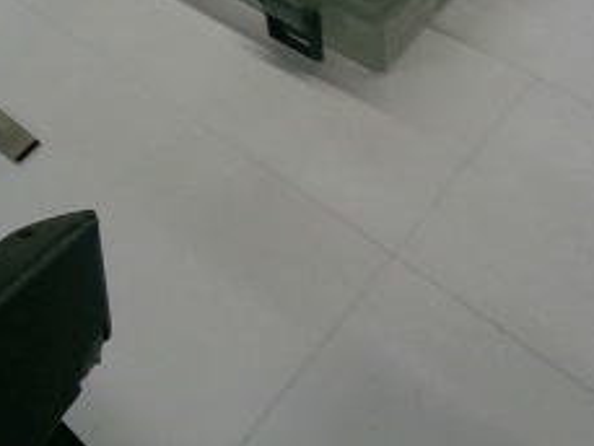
Q1. If you measured from the camera, would the spot at (507, 32) or the spot at (460, 359) be closer?
A: the spot at (507, 32) B: the spot at (460, 359)
A1. B: the spot at (460, 359)

Q2. At what distance from the camera does the spot at (577, 309) appear?
A: 17.3 centimeters B: 11.9 centimeters
A2. A: 17.3 centimeters

Q3. Is the spot at (185, 353) in excess of 40 centimeters from the lens?
A: Yes B: No
A3. B: No

Q4. which one is more distant the spot at (450, 219) or the spot at (136, 14)
A: the spot at (136, 14) B: the spot at (450, 219)
A4. A: the spot at (136, 14)

Q5. Estimate how far the spot at (455, 37) lies from the spot at (460, 359) in the physical scene.
A: 6.9 centimeters B: 3.7 centimeters C: 13.0 centimeters D: 2.0 centimeters
A5. C: 13.0 centimeters

Q6. Report the point-to-point distance between the spot at (185, 353) and the spot at (577, 309).
A: 6.6 centimeters B: 12.7 centimeters
A6. B: 12.7 centimeters

Q7. Please compute the straight-line distance between the spot at (450, 219) and the spot at (136, 14).
A: 29.1 centimeters B: 10.3 centimeters C: 17.3 centimeters
A7. C: 17.3 centimeters

